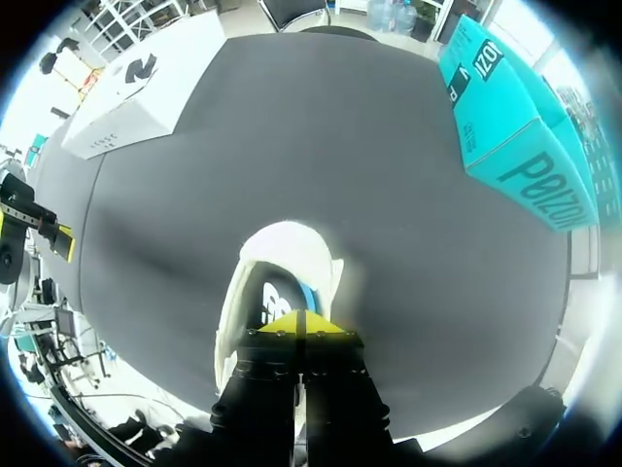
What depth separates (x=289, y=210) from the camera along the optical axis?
222 mm

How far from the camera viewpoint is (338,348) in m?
0.077

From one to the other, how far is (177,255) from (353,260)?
21.3cm

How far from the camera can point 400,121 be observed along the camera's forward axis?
22.8 cm

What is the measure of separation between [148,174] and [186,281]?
0.599 ft

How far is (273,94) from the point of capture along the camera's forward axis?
243 millimetres

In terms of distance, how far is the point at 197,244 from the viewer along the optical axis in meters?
0.225

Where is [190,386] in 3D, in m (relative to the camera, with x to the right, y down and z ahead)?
(-0.167, 0.219, 0.204)

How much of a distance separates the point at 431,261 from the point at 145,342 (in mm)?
419

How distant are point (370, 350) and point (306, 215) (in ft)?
0.562

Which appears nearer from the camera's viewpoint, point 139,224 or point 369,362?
point 369,362

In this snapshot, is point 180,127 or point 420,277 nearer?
point 420,277

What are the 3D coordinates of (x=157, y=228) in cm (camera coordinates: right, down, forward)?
(-20.2, -1.1, 23.1)

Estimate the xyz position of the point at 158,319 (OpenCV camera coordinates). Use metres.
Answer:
(-0.204, 0.117, 0.217)

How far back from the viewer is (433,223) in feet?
0.693

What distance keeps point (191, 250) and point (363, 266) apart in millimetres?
202

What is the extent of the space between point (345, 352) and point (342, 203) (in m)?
0.169

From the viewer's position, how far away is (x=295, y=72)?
247 millimetres

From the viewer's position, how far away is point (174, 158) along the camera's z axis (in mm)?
242

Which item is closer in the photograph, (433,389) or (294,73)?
(433,389)

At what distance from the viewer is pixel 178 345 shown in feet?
0.695
